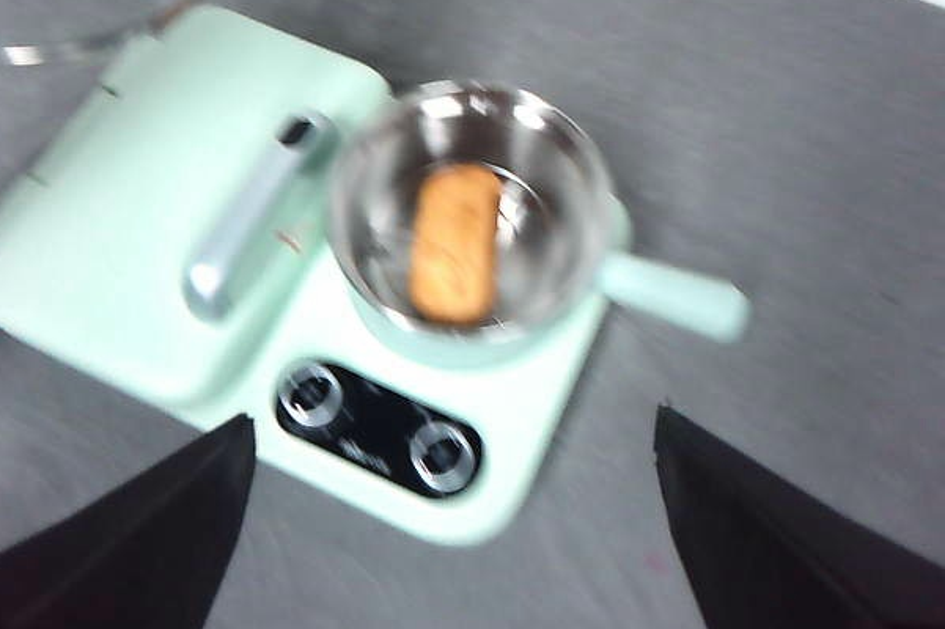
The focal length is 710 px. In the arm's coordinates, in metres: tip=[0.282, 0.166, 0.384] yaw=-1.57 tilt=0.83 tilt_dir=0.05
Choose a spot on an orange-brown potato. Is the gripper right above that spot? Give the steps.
Orange-brown potato: at (453, 244)
Spot straight below the gripper: (479, 564)
Error right in the image ~ -0.011 m
Error up in the image ~ 0.148 m
Image right, in the arm's axes = (cos(yaw), sin(yaw)) = (cos(-1.57), sin(-1.57)) = (0.001, -1.000)
Image up, in the arm's axes = (-sin(yaw), cos(yaw)) = (1.000, 0.001)
Move = error right * image right + error up * image up = -0.011 * (0.001, -1.000) + 0.148 * (1.000, 0.001) = (0.148, 0.011) m
Goal = tip + move = (0.282, 0.166) + (0.148, 0.011) = (0.430, 0.177) m
Length of the move = sqrt(0.148**2 + 0.011**2) = 0.148 m
Lined up (within 0.02 m)? 0.148 >= 0.02, so no
